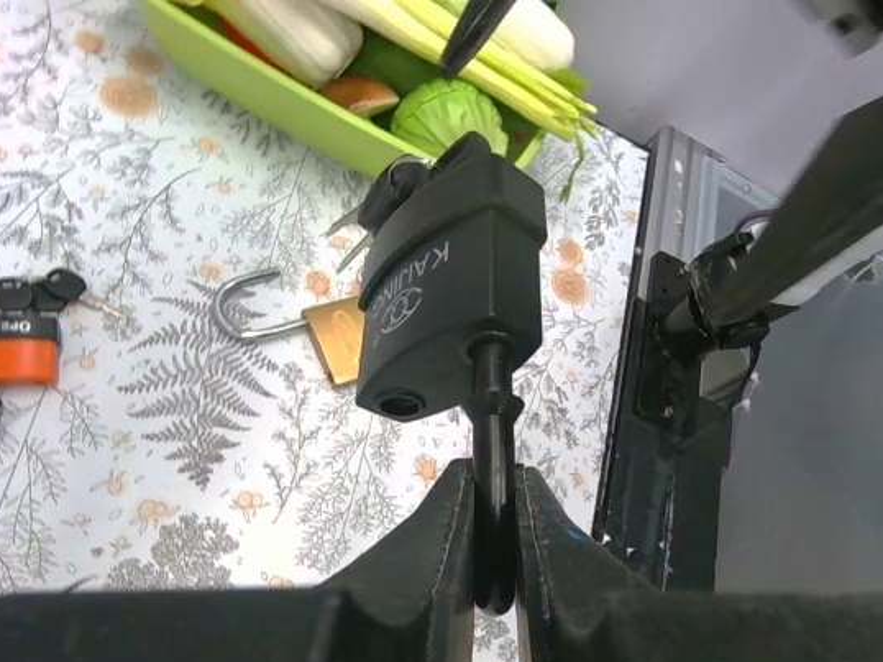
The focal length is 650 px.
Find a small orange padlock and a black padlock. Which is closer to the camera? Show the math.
Small orange padlock: at (25, 337), depth ≈ 39.9 cm
Black padlock: at (452, 275), depth ≈ 14.3 cm
Compare the depths: 14.3 < 39.9
Closer to the camera: black padlock
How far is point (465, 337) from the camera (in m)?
0.14
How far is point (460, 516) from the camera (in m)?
0.11
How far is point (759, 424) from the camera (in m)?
0.67
